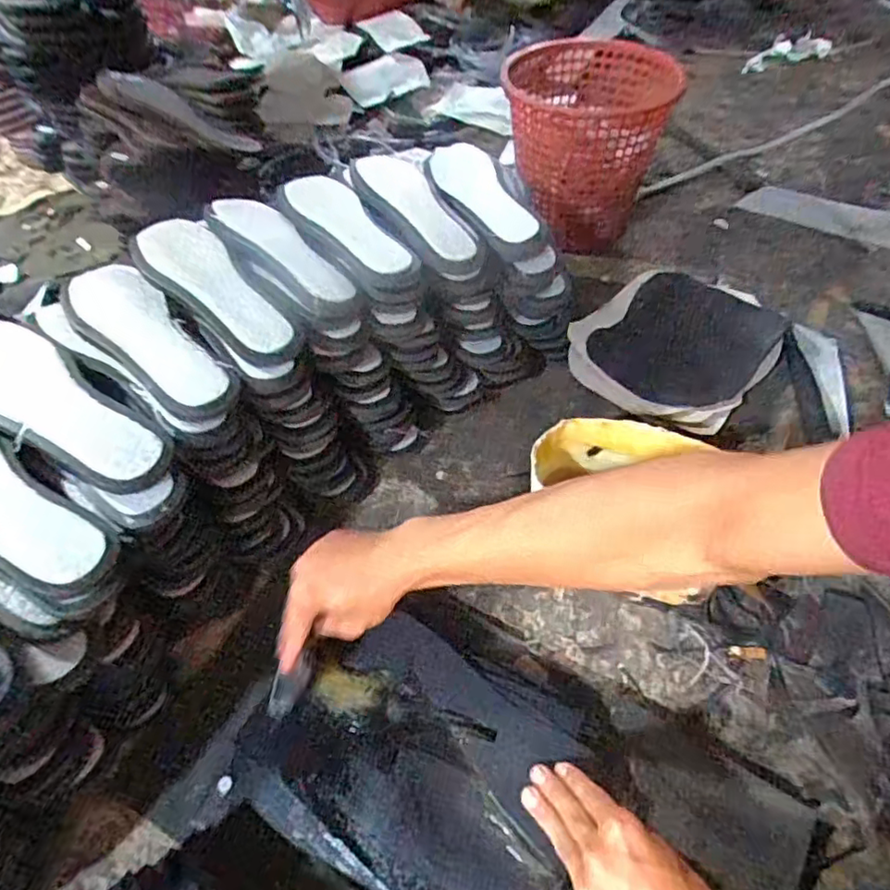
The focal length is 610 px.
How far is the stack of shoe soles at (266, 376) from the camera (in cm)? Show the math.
Edges: (160, 221), (362, 496)
Physical span: about 37.0 cm
Span in pixels = sqrt((362 - 160)^2 + (496 - 221)^2) = 341 px
Depth = focal length * physical span / span in pixels = 610 * 37.0 / 341 = 66.2 cm
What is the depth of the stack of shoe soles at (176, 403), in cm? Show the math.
Edges: (72, 276), (299, 533)
Physical span: about 34.6 cm
Span in pixels = sqrt((299 - 72)^2 + (533 - 276)^2) = 343 px
Depth = focal length * physical span / span in pixels = 610 * 34.6 / 343 = 61.5 cm
